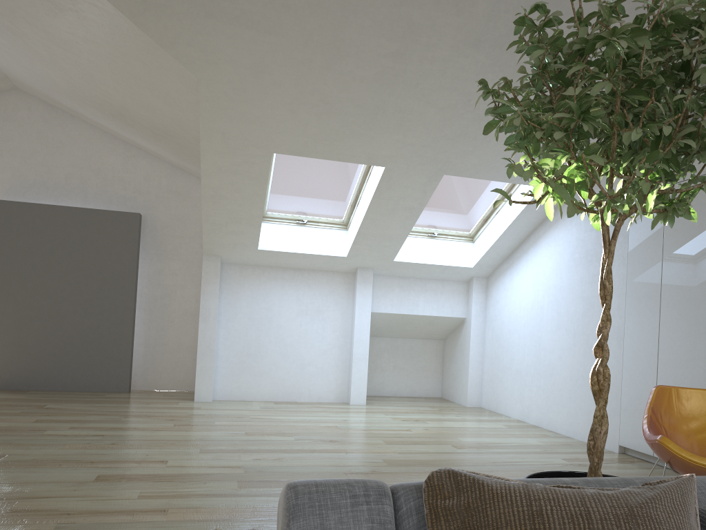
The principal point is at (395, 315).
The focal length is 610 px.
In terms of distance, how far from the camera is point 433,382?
8984mm

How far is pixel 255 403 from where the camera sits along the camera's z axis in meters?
7.27

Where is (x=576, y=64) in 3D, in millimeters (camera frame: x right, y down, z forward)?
(463, -643, 1568)

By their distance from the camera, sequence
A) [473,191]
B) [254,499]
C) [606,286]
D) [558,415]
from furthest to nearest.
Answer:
[473,191], [558,415], [254,499], [606,286]

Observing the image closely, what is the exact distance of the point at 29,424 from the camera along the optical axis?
17.1ft

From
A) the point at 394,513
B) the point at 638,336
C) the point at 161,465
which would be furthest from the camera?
the point at 638,336

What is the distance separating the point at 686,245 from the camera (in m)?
4.68

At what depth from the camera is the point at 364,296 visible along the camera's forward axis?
7.68m

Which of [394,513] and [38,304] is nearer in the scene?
[394,513]

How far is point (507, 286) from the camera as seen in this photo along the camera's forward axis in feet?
24.8

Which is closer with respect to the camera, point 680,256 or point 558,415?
point 680,256

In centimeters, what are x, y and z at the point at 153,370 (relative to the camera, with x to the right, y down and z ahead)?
(-315, 71, 796)

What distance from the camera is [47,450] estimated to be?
4271 millimetres

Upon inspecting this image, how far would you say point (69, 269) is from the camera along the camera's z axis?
7423mm

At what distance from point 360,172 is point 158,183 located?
3136 millimetres

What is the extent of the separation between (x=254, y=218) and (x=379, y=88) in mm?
2299

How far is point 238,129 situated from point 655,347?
12.8 feet

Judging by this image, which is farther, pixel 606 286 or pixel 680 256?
pixel 680 256

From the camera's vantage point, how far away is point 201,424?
5.66 m

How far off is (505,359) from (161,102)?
4.69 metres

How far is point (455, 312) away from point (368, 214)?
2.24 metres

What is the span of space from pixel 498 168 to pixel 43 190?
5.66 meters

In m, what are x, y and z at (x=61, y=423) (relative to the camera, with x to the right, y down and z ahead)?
(-2.90, 0.93, 5.31)
